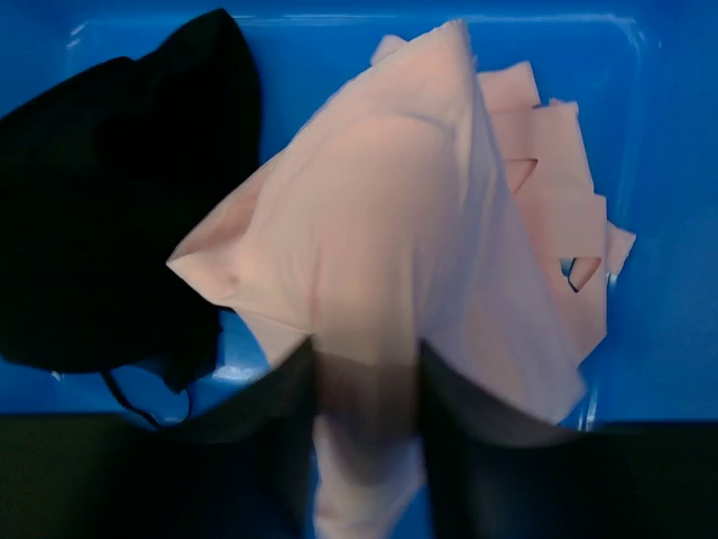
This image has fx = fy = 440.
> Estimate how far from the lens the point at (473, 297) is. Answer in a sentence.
Seen from the camera, the point at (473, 297) lies at a depth of 15.5 centimeters.
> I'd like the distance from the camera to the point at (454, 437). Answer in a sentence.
The depth at the point at (454, 437) is 7.2 centimeters.
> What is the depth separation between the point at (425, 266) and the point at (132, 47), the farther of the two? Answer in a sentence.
From the camera, the point at (132, 47) is more distant than the point at (425, 266) by 12.6 centimeters.
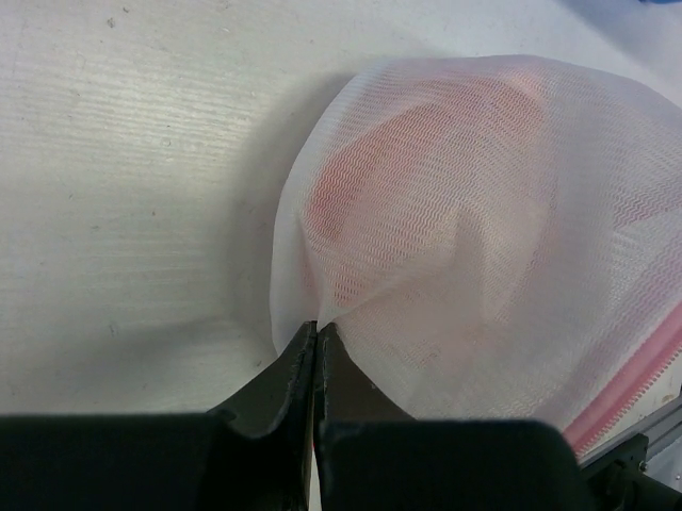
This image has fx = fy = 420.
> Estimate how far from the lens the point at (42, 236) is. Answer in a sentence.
Seen from the camera, the point at (42, 236) lies at a depth of 13.0 centimeters.
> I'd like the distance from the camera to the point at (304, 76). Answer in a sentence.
The depth at the point at (304, 76) is 17.3 centimeters.
